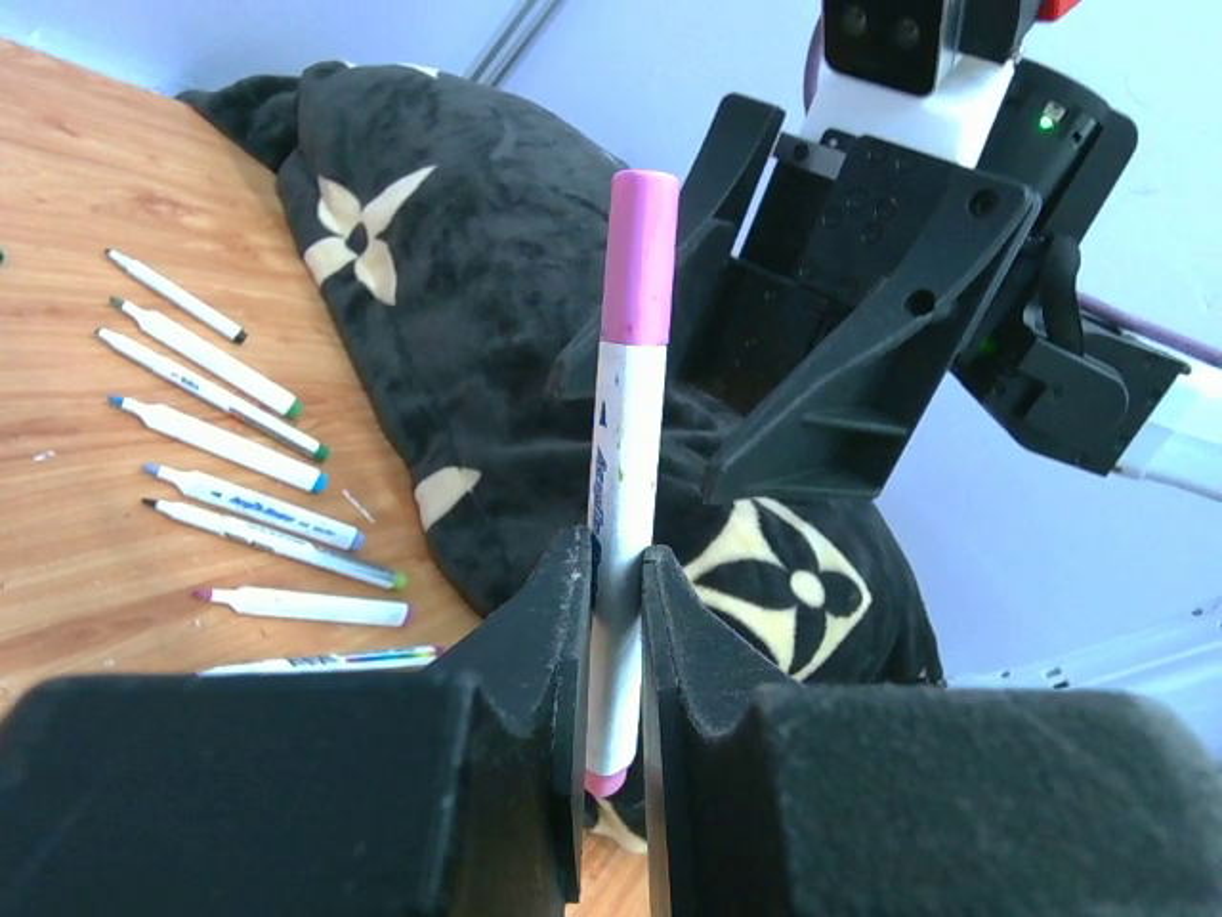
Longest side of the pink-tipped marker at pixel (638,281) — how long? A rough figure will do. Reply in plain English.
It's about 0.12 meters long.
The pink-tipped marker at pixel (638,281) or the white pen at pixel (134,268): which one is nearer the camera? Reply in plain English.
The pink-tipped marker.
